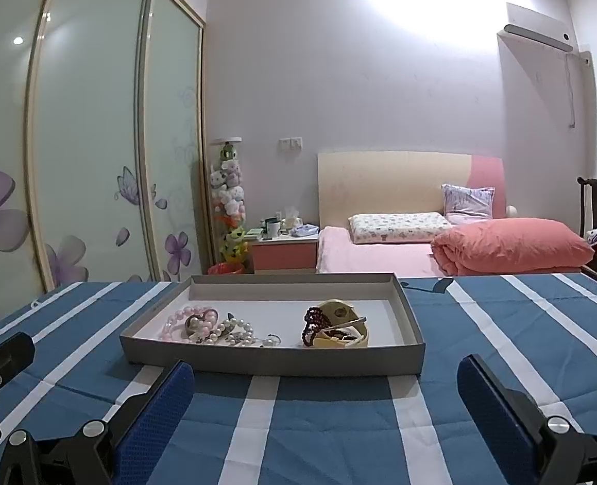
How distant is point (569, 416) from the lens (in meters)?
0.160

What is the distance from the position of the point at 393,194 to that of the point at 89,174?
1.898 metres

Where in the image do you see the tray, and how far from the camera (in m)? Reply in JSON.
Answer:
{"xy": [275, 362], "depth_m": 0.278}

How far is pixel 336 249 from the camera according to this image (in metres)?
1.784

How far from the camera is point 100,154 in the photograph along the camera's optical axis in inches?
47.13

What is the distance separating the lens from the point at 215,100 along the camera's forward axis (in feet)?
7.365

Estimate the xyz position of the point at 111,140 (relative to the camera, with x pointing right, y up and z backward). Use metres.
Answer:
(-0.892, 0.497, -1.269)

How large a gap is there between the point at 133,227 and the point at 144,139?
1.527ft

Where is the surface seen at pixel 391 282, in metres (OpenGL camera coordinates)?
(0.136, -0.057, -0.449)

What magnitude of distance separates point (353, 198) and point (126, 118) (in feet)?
5.162

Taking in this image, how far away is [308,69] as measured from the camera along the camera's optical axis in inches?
83.92

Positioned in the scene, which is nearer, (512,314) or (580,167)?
(512,314)

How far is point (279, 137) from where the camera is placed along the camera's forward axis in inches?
89.13

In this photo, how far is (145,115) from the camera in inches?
57.58

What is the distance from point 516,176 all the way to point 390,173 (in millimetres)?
1101

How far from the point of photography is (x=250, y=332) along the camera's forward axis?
1.200 feet

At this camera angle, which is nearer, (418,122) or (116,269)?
(116,269)

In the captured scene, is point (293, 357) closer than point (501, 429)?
No

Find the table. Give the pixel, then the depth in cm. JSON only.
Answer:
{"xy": [327, 475], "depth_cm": 16.8}

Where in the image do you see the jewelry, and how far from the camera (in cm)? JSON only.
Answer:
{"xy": [224, 328], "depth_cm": 36.6}
